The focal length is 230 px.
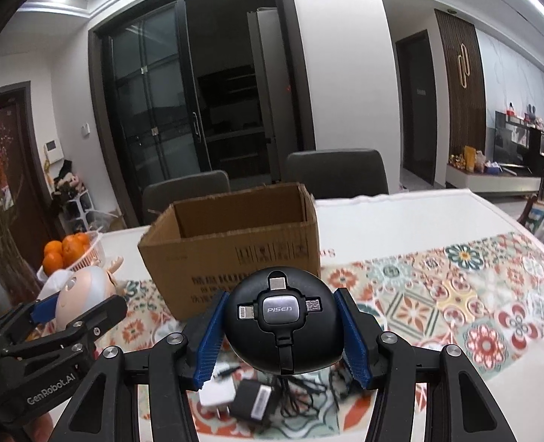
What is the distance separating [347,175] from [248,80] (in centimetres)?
179.0

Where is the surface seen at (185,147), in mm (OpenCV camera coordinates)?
(-615, -527, 1499)

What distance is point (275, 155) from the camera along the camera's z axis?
1.64 m

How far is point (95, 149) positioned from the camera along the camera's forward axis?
136.2 centimetres

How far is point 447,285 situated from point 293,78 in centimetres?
140.3

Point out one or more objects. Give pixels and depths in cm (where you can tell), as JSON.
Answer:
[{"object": "table", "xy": [408, 216], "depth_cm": 51.1}, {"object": "black cable reel", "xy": [283, 322]}, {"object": "black adapter", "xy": [252, 402], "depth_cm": 18.0}]

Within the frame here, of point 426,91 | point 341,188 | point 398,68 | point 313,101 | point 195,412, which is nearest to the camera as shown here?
point 195,412

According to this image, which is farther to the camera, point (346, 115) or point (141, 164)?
point (141, 164)

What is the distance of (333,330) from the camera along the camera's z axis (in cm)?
8.7

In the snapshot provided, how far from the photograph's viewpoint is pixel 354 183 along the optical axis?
78.2cm

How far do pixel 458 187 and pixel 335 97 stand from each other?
177.6 cm

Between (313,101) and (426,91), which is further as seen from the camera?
(426,91)

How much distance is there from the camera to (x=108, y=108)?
51.42 inches

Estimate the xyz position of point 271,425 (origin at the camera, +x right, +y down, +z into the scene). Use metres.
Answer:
(-0.003, 0.216, 0.174)

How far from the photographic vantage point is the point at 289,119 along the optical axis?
1.49m

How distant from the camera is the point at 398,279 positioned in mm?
336

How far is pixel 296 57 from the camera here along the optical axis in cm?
111.1

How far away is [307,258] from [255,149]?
9.249ft
